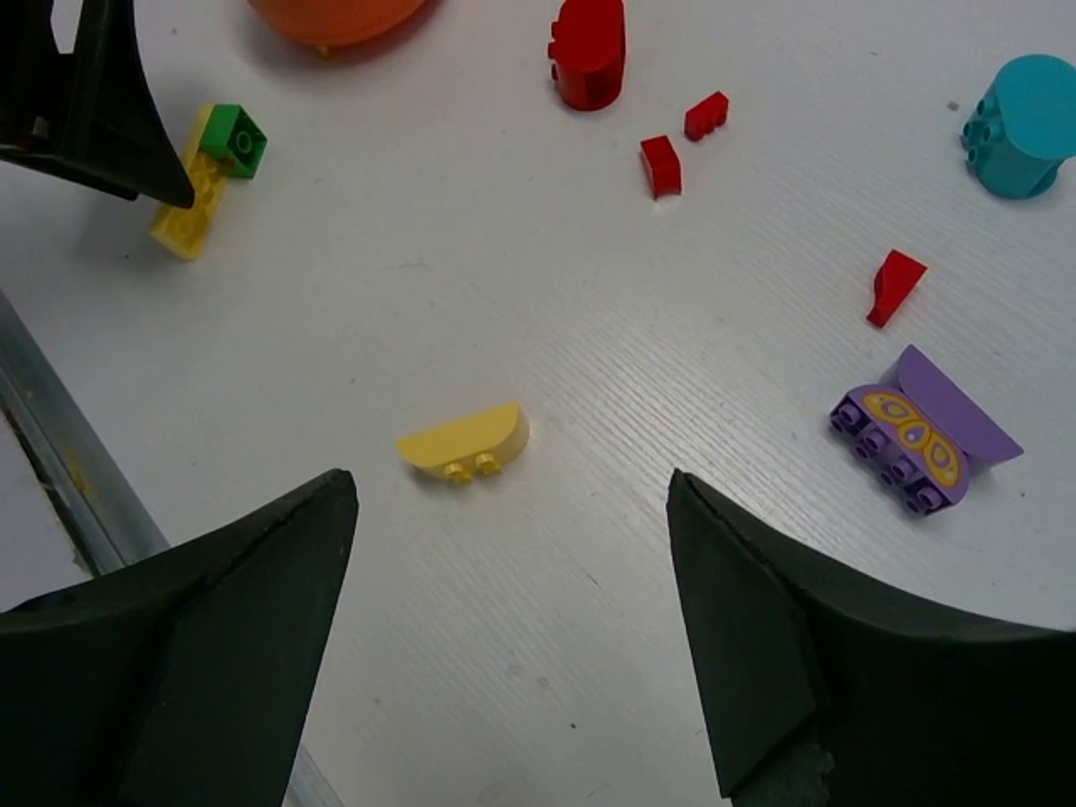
Lengthwise, the curved yellow brick at <483, 441> comes in at around 5.8 cm.
Looking at the curved yellow brick at <483, 441> and the green brick at <232, 138>, what sits nearer the lens is the curved yellow brick.
The estimated width of the curved yellow brick at <483, 441> is 2.8 cm.
